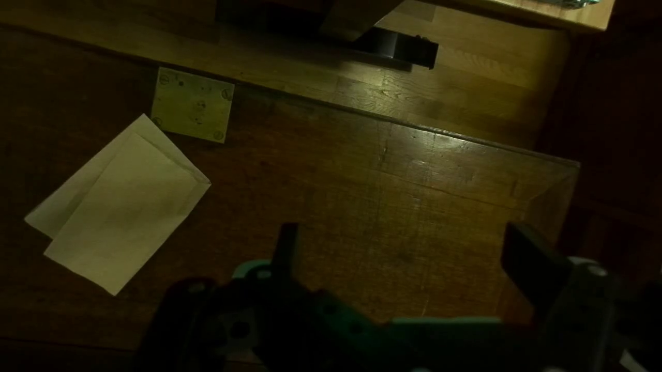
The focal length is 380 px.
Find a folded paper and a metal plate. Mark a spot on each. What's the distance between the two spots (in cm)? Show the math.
Folded paper: at (129, 206), depth: about 42.2 cm
Metal plate: at (193, 105), depth: about 41.8 cm
Offset in the image plane: about 13.4 cm
Depth offset = 42.2 - 41.8 = 0.4 cm
Straight-line distance = sqrt(offset in the image plane^2 + depth offset^2) = sqrt(13.4^2 + 0.4^2) = 13.4 cm
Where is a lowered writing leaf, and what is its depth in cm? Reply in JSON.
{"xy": [434, 232], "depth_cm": 49.4}
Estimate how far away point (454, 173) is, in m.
0.484
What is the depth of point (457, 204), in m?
0.492
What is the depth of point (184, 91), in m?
0.414
